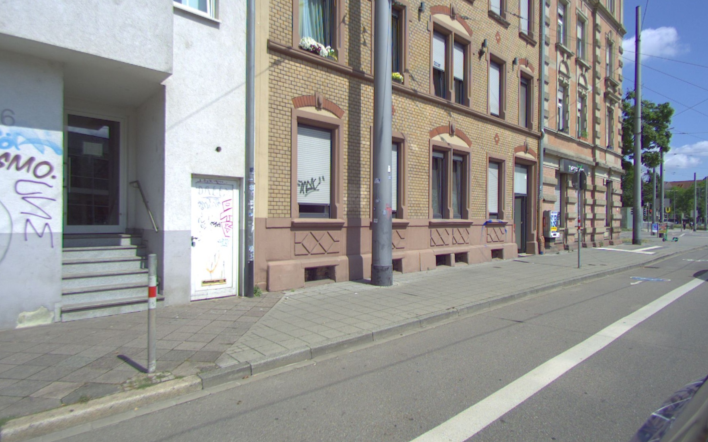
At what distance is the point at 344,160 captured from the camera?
8.79 meters

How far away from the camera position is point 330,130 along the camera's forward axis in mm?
8802

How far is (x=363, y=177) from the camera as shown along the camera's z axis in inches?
363

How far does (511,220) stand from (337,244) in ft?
26.3

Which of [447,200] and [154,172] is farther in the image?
[447,200]

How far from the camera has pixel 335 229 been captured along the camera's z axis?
8.68 metres

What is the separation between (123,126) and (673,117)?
3474cm

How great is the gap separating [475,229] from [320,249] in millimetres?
6113

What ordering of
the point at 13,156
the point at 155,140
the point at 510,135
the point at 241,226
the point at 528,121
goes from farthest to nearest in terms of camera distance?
the point at 528,121
the point at 510,135
the point at 241,226
the point at 155,140
the point at 13,156

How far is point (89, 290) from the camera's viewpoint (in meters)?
5.74

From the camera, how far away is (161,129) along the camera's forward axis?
6413 millimetres

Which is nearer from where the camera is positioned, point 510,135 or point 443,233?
point 443,233

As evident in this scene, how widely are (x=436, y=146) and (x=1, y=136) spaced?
366 inches

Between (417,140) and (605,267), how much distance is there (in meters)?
7.11

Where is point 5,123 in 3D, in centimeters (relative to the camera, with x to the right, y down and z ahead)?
(-439, -119, 491)

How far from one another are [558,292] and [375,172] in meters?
4.58

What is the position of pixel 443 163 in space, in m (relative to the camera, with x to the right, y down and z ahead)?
(2.59, -1.60, 11.67)

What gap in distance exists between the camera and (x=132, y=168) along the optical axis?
7595 mm

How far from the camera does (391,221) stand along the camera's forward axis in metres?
9.74

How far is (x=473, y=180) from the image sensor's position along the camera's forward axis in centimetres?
1239

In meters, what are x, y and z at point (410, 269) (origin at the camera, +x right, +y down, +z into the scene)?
(1.42, 1.19, 10.24)

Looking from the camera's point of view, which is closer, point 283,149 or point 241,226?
point 241,226

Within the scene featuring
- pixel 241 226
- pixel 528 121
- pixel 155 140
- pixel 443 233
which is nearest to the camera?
pixel 155 140
